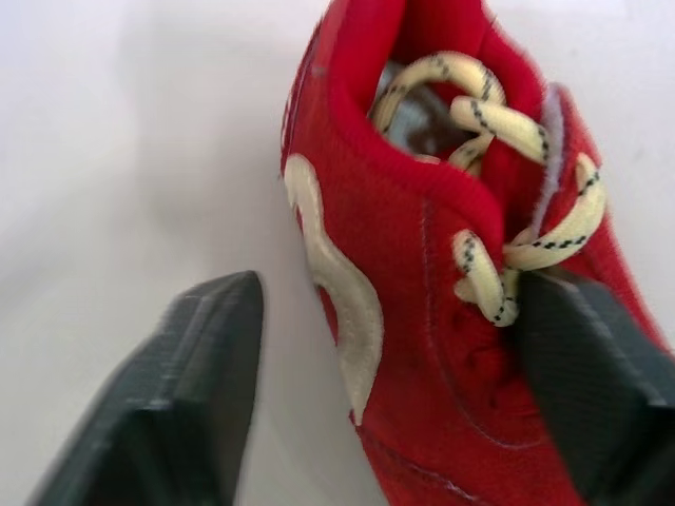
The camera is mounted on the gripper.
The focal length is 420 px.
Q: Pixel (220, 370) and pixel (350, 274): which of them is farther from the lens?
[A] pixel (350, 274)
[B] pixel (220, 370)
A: A
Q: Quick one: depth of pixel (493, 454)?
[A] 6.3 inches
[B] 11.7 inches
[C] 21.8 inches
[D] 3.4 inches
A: D
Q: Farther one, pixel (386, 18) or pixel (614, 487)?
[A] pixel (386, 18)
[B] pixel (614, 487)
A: A
